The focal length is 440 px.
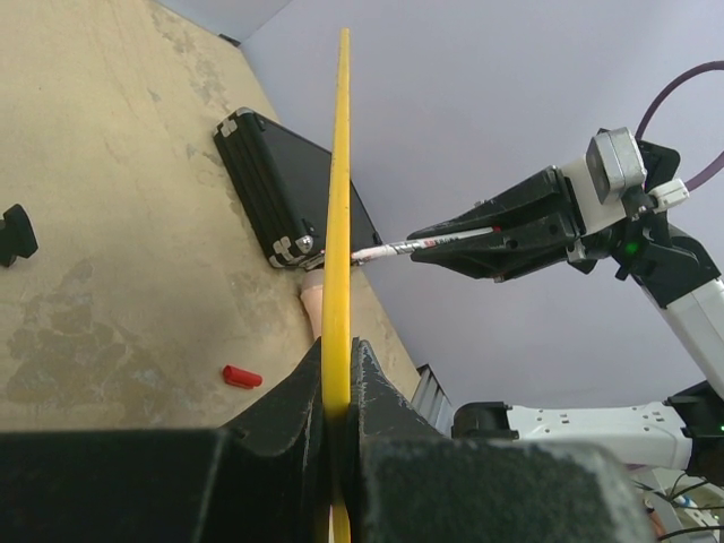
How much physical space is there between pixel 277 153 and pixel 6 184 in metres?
0.316

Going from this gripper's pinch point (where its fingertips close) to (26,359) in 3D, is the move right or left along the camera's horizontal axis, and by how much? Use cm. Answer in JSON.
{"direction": "left", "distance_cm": 19.5}

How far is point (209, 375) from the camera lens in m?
0.376

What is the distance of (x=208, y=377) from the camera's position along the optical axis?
0.375m

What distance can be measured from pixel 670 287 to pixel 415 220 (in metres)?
0.468

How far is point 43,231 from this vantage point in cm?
30.5

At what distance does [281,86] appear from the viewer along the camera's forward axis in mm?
856

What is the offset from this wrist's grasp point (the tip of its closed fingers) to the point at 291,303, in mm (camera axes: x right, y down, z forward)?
(-89, 11, 401)

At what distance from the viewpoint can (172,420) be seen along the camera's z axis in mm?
324

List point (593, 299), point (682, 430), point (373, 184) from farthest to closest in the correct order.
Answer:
point (373, 184) → point (593, 299) → point (682, 430)

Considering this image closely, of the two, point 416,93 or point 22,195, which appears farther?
point 416,93

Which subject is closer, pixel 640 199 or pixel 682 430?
pixel 640 199

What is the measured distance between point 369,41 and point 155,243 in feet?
1.958

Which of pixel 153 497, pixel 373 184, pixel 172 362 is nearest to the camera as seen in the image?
pixel 153 497

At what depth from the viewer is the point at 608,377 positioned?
77.0cm

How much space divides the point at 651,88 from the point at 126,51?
74.4cm

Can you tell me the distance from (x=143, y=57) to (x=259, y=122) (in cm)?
15.1

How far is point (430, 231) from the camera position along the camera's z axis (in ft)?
1.206

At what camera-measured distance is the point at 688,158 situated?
0.683 metres

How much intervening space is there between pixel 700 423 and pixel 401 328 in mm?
490

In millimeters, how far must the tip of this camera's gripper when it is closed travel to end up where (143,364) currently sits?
242

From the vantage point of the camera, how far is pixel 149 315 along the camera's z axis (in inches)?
13.83

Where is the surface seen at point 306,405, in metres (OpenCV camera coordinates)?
(-0.013, 0.027, 0.091)

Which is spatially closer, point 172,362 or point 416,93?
point 172,362

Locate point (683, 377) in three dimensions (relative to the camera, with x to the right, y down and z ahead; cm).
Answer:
(53.0, 17.2, 73.4)

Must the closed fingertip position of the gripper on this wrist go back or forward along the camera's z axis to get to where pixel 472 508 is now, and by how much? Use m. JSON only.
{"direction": "back", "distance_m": 0.113}

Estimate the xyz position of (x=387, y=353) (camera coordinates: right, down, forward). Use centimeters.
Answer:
(0.5, 2.2, 12.3)
